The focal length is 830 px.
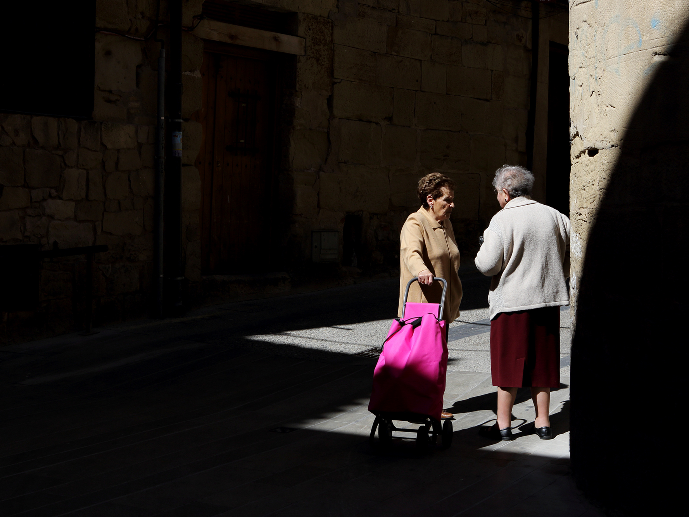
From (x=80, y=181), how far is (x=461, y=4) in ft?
18.7

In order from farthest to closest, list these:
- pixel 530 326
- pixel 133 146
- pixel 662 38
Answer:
pixel 133 146, pixel 530 326, pixel 662 38

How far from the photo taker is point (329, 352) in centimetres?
638

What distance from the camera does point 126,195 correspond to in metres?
7.64

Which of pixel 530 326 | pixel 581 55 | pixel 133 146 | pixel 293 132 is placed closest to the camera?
pixel 581 55

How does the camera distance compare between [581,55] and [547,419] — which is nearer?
[581,55]

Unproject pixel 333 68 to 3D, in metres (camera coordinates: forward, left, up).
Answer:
(9.36, 0.13, 2.15)

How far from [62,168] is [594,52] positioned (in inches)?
201

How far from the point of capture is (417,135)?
1024cm

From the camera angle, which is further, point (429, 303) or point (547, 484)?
point (429, 303)

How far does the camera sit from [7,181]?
676 centimetres

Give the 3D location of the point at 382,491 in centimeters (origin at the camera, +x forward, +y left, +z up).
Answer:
(344, -16, -97)

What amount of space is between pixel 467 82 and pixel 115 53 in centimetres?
493

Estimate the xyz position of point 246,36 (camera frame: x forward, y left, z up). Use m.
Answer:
(8.60, 1.02, 2.31)

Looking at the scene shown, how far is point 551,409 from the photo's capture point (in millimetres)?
4784

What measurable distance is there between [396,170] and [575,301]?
6.69 metres

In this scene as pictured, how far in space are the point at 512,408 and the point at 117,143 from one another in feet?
14.9

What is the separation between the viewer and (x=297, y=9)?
8936 millimetres

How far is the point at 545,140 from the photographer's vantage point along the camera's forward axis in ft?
38.9

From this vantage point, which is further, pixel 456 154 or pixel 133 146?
pixel 456 154

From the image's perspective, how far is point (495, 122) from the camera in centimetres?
1113

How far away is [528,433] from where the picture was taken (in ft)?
14.3

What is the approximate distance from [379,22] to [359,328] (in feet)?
13.8
